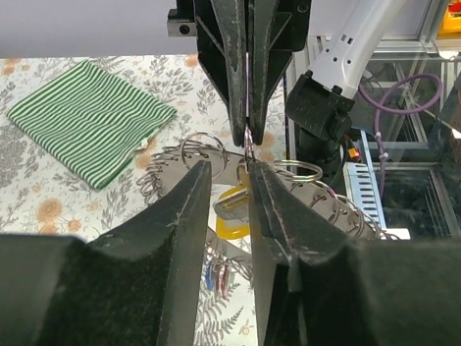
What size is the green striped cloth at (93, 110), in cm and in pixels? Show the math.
True span ≈ 19.2 cm
Opposite edges: (52, 155), (122, 80)
Span in pixels = √((122 - 52)² + (155 - 80)²) = 103 px
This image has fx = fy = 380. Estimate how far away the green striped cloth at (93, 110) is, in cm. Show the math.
Depth = focal length · true span / span in pixels = 380 · 19.2 / 103 = 70.8 cm
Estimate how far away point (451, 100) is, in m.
0.694
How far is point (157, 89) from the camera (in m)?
0.753
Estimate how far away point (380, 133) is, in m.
0.638
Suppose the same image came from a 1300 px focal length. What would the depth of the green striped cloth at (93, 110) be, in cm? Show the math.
Depth = focal length · true span / span in pixels = 1300 · 19.2 / 103 = 242.3 cm
